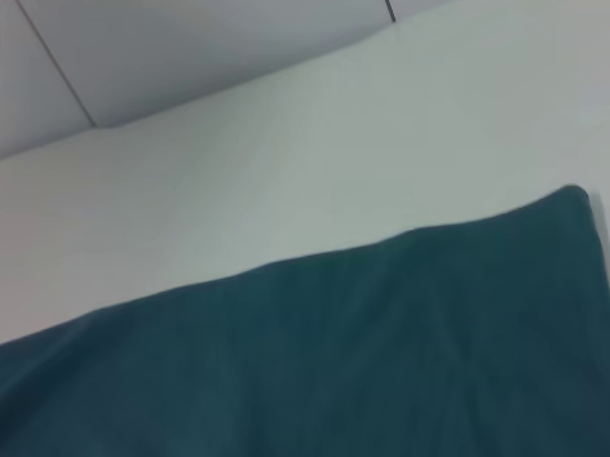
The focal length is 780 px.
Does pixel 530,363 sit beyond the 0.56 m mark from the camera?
No.
